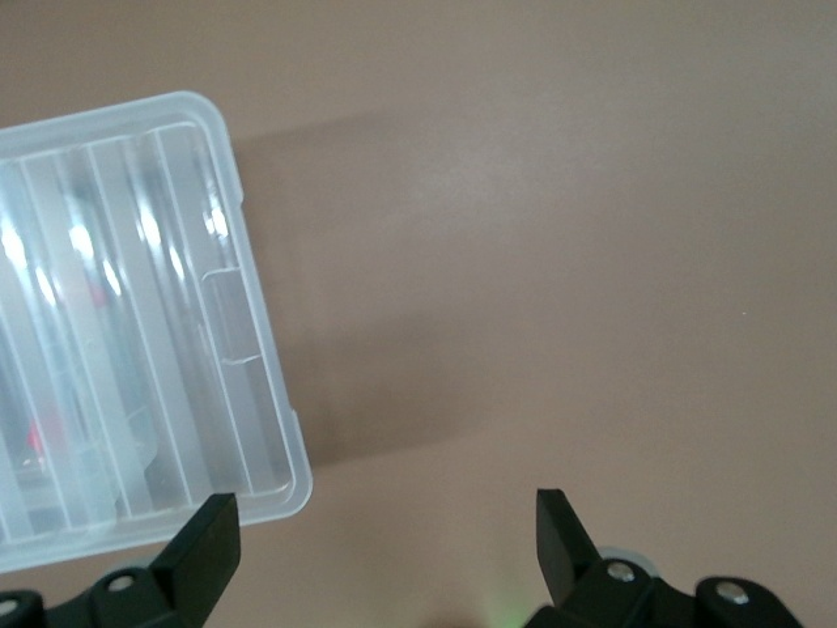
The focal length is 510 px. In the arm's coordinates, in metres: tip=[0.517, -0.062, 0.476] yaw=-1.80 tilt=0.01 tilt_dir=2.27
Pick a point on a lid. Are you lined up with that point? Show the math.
Lid: at (145, 329)
Where the gripper would land: (412, 315)
Gap right in the image ≈ -0.246 m
Gap up in the image ≈ 0.011 m (as if seen from straight overhead; perspective puts the point's pixel below the landing spot)
Image right, in the arm's axes = (cos(yaw), sin(yaw)) = (cos(-1.80), sin(-1.80)) = (-0.227, -0.974)
Image up, in the arm's axes = (-sin(yaw), cos(yaw)) = (0.974, -0.227)
Move = gap right * image right + gap up * image up = -0.246 * (-0.227, -0.974) + 0.011 * (0.974, -0.227) = (0.067, 0.237) m
Goal = tip + move = (0.517, -0.062) + (0.067, 0.237) = (0.584, 0.175) m
Length of the move = sqrt(0.067^2 + 0.237^2) = 0.246 m
Lined up (within 0.02 m)? 0.246 >= 0.02, so no
